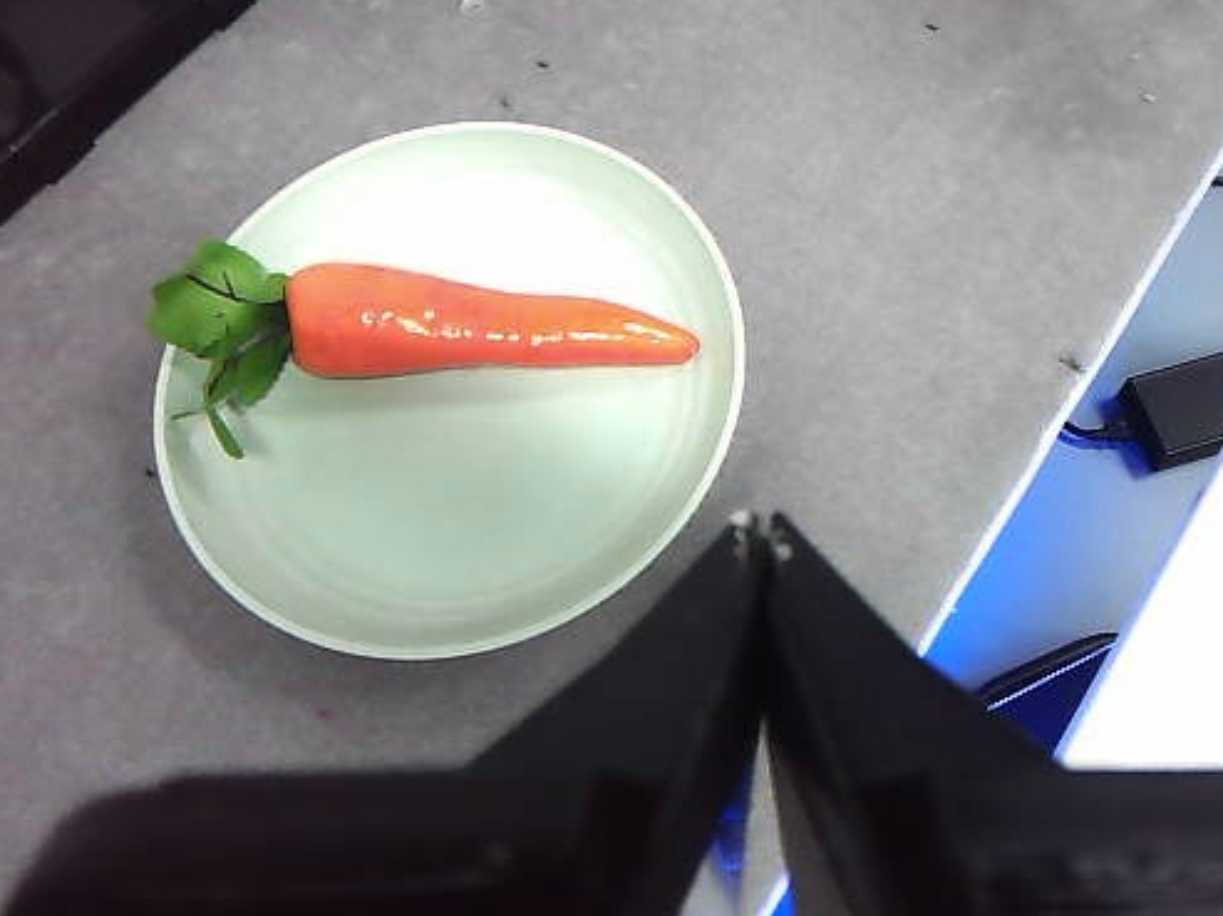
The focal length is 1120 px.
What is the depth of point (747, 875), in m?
0.34
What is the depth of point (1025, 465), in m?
0.39
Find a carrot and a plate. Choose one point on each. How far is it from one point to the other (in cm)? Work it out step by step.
Carrot: pixel (482, 326), depth ≈ 39.1 cm
Plate: pixel (447, 400), depth ≈ 40.3 cm
Difference across the image ≈ 3.1 cm
Depth difference = 40.3 - 39.1 = 1.2 cm
Total distance = sqrt(difference across the image^2 + depth difference^2) = sqrt(3.1^2 + 1.2^2) = 3.3 cm
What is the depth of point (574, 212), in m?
0.43
